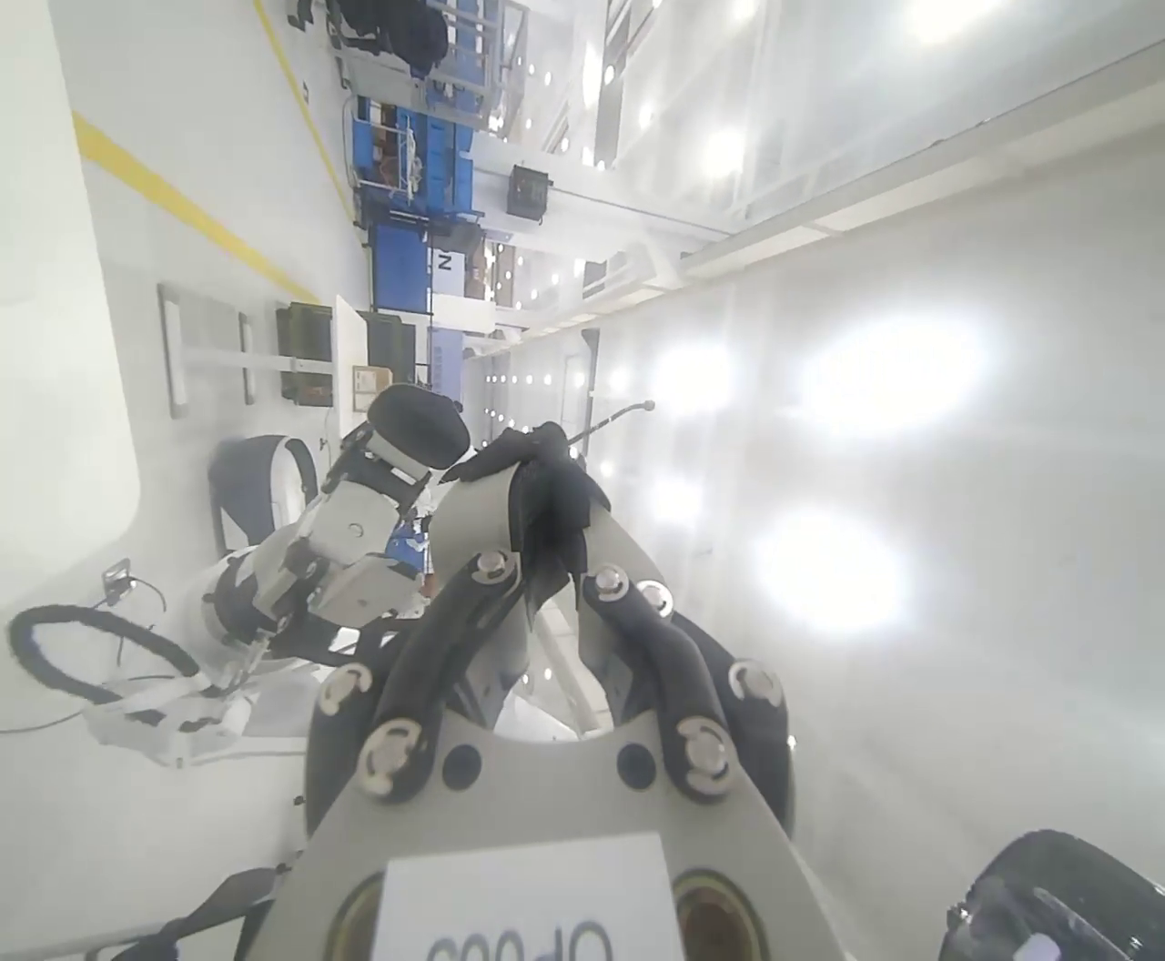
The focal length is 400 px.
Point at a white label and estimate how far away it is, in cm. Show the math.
Pixel: (596, 899)
Edges: (382, 897), (672, 897)
Span in the image = 672 - 382 = 290 px
Actual span ≈ 3.5 cm
Depth = focal length · actual span / span in the image = 400 · 3.5 / 290 = 4.8 cm
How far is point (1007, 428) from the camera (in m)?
3.509
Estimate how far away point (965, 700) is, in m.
3.559
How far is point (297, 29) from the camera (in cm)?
300.3
